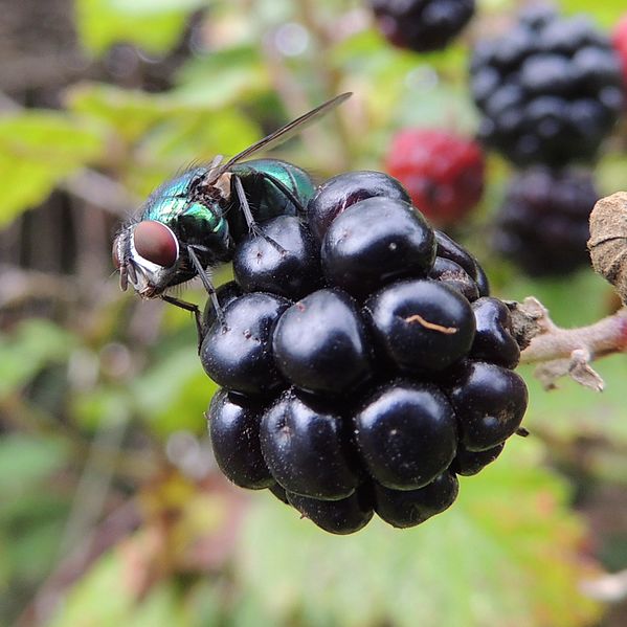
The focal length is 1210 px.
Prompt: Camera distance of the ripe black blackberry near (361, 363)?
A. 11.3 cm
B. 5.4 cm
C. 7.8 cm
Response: B

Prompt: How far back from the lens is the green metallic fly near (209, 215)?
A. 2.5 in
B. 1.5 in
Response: A

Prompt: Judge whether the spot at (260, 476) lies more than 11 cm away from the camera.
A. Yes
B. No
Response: B

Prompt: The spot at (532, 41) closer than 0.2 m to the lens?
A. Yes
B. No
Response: A

